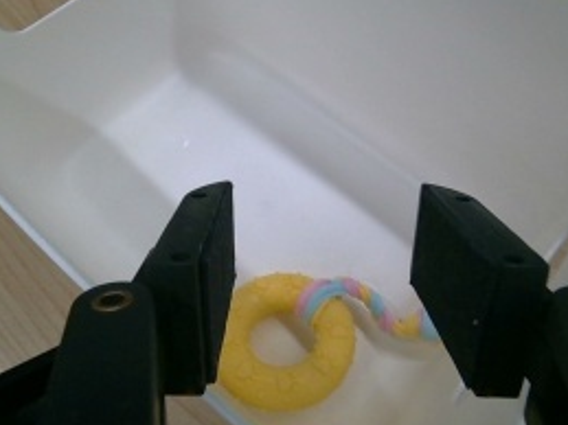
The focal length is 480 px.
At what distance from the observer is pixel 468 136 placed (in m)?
0.240

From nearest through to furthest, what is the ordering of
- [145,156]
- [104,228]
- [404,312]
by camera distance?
[404,312] → [104,228] → [145,156]

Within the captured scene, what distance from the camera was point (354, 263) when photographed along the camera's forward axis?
269 millimetres

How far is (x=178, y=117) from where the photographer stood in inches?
12.26

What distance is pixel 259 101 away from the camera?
1.032 ft

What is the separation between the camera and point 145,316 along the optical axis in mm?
66

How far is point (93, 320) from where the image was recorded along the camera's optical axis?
0.215 feet

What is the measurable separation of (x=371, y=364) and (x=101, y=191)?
185 millimetres

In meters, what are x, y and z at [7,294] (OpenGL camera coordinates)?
(-0.154, -0.046, -0.266)

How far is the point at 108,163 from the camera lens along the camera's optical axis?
29.7 cm

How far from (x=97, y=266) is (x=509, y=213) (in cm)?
22.6

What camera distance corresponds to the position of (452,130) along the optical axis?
246mm

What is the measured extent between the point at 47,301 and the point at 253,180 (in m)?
0.134

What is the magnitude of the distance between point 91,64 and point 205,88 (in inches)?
2.92

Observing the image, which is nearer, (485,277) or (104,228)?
(485,277)

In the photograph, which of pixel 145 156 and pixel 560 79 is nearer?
pixel 560 79

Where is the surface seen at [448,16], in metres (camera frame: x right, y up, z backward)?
(0.072, 0.086, -0.205)

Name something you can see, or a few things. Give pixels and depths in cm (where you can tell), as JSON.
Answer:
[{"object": "yellow ring toy", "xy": [288, 364]}, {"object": "pastel twisted rope", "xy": [376, 303]}, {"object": "bin", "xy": [435, 75], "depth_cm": 23.1}]
